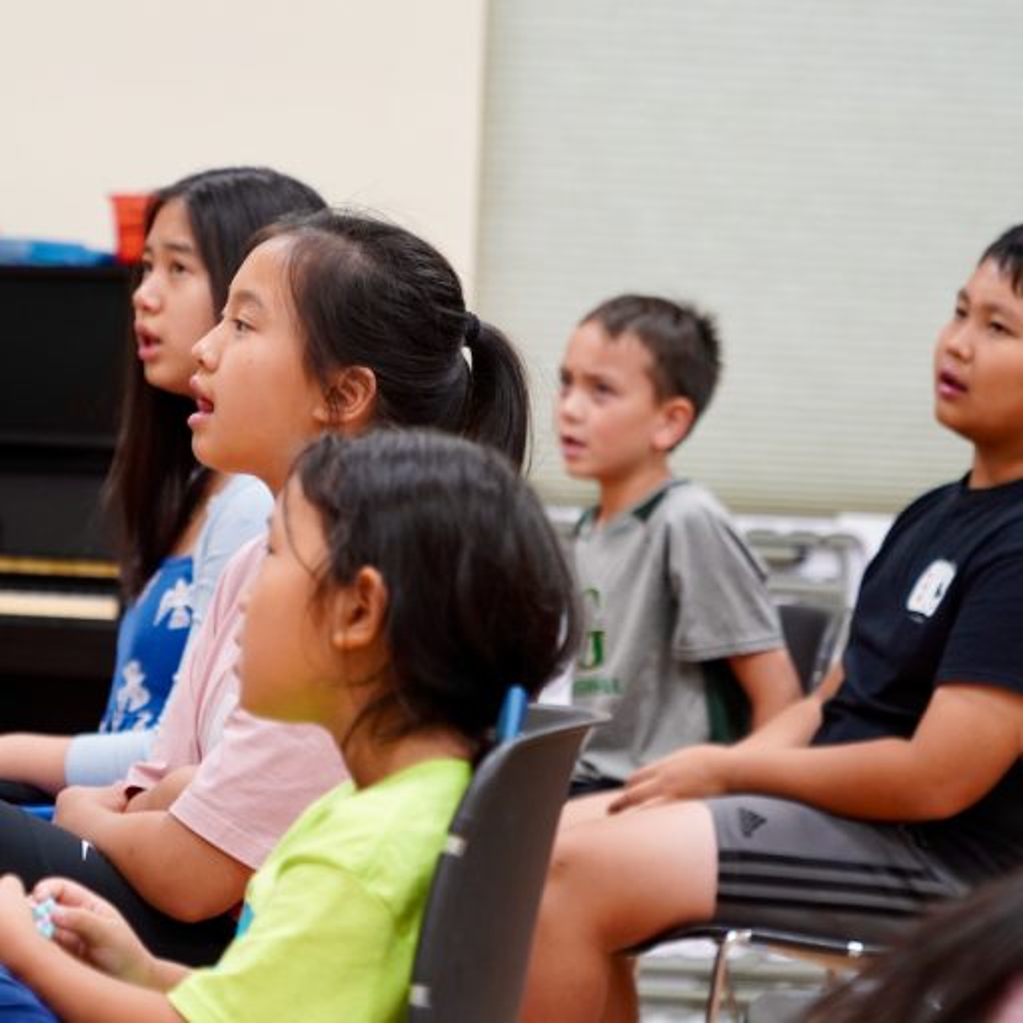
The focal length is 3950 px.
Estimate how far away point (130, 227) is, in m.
6.879
